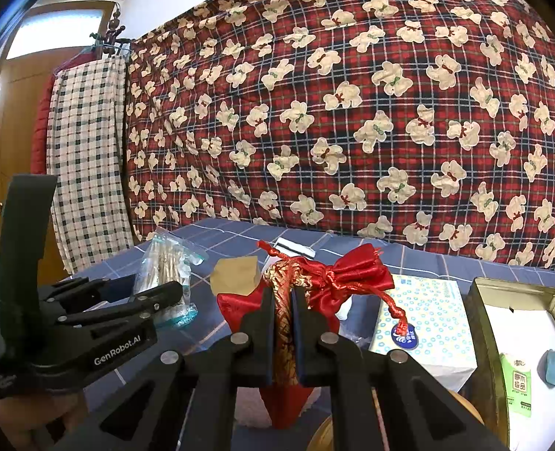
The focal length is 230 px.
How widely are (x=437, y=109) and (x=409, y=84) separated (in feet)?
0.223

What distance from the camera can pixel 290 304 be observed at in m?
0.105

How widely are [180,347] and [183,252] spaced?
10.2cm

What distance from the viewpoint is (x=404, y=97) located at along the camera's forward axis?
313 millimetres

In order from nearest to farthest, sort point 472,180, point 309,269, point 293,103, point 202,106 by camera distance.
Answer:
1. point 309,269
2. point 472,180
3. point 293,103
4. point 202,106

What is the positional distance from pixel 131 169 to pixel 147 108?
269 millimetres

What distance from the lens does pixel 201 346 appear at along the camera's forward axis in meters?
0.201

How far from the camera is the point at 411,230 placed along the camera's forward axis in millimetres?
402

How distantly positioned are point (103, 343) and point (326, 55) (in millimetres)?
523

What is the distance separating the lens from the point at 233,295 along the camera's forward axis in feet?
0.415

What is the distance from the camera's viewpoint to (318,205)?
18.81 inches

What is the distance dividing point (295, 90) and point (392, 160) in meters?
0.240

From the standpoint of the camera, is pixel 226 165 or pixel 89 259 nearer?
pixel 226 165

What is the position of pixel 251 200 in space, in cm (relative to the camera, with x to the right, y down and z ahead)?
(-6.6, -6.4, 57.1)

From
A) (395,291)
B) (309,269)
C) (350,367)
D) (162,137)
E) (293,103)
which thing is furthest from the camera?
(162,137)

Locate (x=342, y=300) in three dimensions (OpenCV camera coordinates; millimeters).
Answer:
(35, 40, 114)

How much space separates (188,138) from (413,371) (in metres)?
0.683

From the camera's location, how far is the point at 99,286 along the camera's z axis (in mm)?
139

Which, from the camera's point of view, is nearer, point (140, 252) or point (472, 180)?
point (472, 180)

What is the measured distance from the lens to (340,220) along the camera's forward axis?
1.535 ft

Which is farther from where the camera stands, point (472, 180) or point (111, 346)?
point (472, 180)

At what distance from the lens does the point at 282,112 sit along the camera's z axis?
1.441 ft

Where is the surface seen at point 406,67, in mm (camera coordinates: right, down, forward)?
(232, -291, 286)
